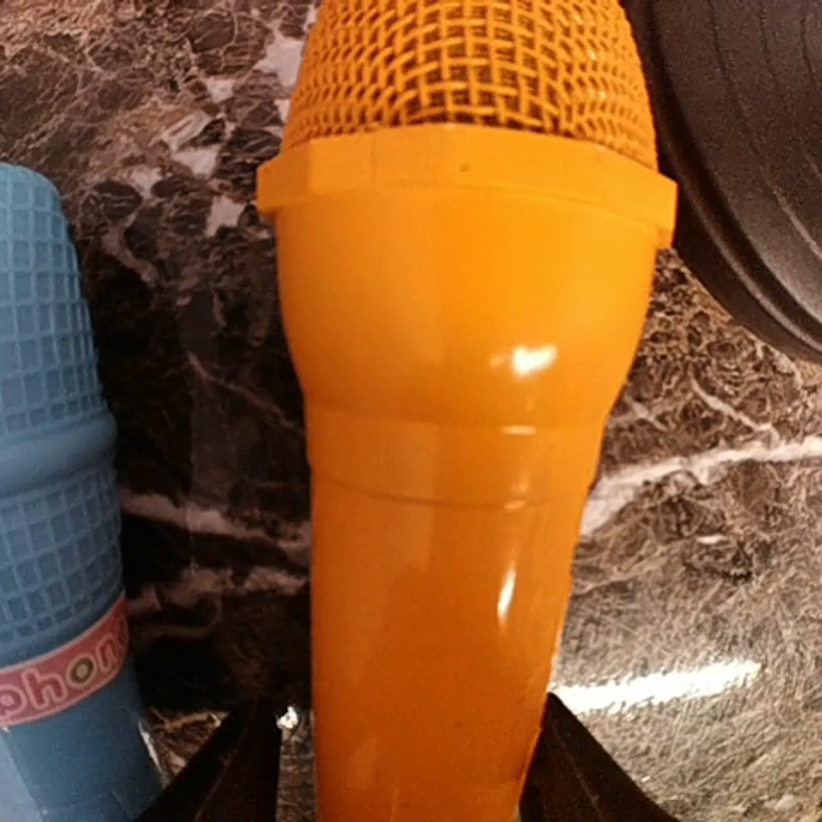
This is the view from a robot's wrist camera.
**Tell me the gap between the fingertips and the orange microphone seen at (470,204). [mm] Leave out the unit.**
85

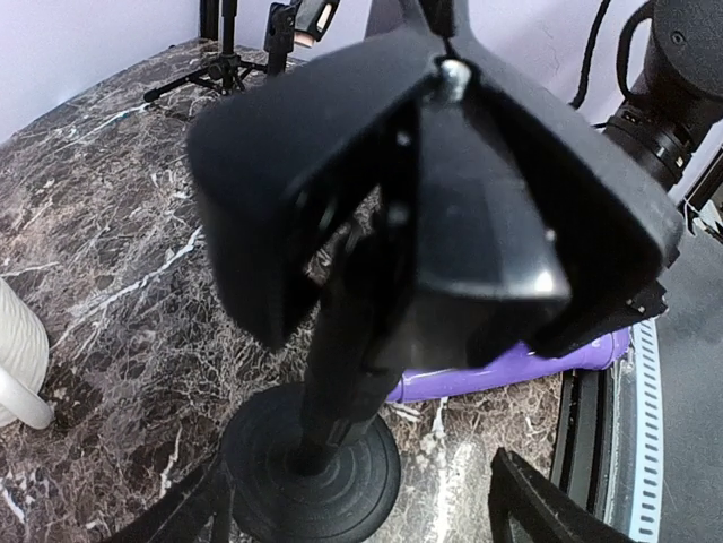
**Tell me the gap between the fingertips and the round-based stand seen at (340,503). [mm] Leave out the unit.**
124

